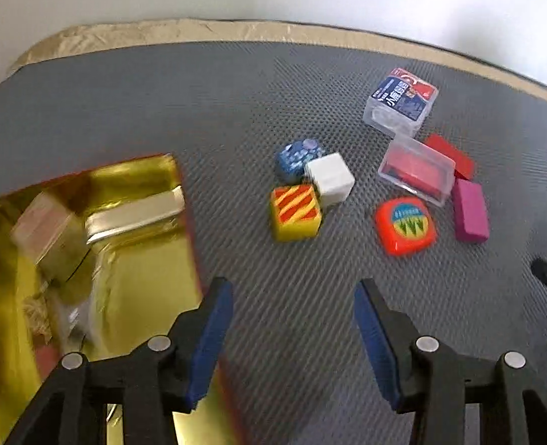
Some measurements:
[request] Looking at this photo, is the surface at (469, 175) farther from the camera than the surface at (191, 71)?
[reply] No.
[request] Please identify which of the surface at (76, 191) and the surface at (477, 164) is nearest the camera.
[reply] The surface at (76, 191).
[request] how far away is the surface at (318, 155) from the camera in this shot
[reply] 9.7 inches.
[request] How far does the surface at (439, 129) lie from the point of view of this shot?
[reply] 11.9 inches.
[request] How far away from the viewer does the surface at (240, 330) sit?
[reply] 8.0 inches.
